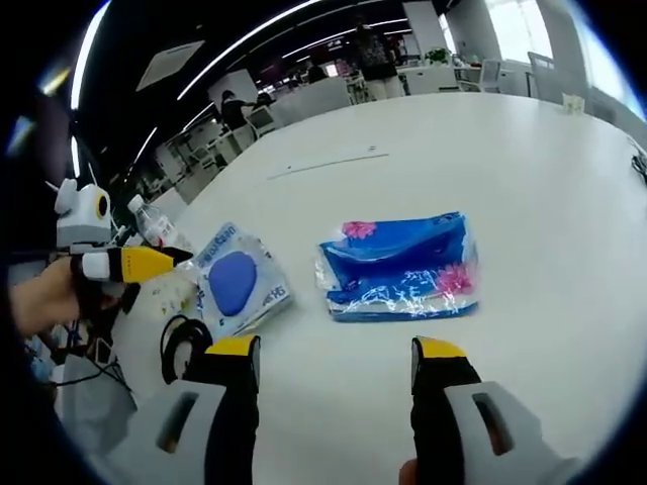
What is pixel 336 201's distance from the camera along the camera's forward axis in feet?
0.991

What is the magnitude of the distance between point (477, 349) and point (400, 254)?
10.0 cm

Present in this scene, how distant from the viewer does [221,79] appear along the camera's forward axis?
349.2cm

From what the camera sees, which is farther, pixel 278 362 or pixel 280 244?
pixel 280 244

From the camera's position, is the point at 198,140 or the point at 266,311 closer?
the point at 266,311

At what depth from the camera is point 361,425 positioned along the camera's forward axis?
0.363ft

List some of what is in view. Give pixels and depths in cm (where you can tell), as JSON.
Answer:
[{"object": "Deeyeo packet", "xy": [238, 281], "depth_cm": 24.5}, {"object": "blue tissue pack", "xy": [398, 264], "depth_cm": 17.3}, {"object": "bottle", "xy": [152, 224], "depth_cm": 26.9}, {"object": "black cable", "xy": [182, 344]}]

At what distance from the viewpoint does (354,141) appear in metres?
0.450

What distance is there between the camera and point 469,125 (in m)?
0.345

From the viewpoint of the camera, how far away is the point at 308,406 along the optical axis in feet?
0.435

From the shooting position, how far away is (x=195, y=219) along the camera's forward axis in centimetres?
51.9

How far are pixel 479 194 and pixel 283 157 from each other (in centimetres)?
50.8

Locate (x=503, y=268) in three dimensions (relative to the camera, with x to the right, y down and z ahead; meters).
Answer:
(0.154, 0.020, 0.146)

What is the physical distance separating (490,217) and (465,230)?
0.274ft

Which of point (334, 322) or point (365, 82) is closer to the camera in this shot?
point (334, 322)

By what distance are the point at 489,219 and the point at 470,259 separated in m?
0.077

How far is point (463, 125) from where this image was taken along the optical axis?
0.351 m

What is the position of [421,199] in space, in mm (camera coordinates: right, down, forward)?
(108, -58, 243)
